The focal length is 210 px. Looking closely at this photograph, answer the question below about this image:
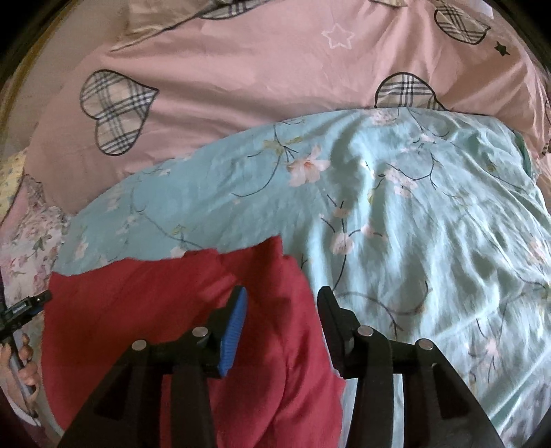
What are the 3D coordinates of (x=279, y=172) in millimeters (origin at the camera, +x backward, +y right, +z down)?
(-313, 0, -97)

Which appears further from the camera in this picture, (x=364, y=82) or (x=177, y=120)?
(x=177, y=120)

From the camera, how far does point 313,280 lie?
0.215 meters

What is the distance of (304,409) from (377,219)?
211mm

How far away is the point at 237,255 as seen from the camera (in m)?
0.166

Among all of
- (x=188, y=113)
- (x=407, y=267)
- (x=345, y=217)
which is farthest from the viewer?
(x=188, y=113)

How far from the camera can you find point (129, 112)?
0.934ft

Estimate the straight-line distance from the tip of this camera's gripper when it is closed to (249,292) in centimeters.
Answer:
2.4

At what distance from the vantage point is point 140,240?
1.133 feet

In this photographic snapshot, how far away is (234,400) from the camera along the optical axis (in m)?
0.094

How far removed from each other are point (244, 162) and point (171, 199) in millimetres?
155

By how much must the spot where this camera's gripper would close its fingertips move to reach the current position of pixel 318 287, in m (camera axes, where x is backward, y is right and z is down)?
(-0.080, 0.038, 0.017)

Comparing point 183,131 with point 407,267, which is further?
point 183,131

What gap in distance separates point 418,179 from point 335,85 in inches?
8.66

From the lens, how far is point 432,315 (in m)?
0.151

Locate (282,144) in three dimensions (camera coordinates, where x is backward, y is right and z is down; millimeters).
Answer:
(-328, 6, -151)

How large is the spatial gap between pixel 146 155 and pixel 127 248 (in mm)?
205

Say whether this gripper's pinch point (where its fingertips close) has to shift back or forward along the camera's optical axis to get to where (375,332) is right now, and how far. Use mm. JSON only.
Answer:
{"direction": "back", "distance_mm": 55}

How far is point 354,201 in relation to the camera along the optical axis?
25.0 cm

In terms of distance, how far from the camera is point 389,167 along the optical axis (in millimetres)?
270

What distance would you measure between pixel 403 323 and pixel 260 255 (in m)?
0.145

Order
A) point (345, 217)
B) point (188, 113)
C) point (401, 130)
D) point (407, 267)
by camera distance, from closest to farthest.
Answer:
point (407, 267)
point (345, 217)
point (401, 130)
point (188, 113)

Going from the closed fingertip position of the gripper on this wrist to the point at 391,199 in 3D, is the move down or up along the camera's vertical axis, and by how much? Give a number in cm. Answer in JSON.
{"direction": "up", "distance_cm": 8.2}

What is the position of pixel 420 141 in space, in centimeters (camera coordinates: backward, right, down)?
(-26.7, 23.4, -15.6)

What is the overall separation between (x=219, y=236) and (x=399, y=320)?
257mm

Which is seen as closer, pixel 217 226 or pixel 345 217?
pixel 345 217

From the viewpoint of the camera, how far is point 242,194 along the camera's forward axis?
0.321 metres
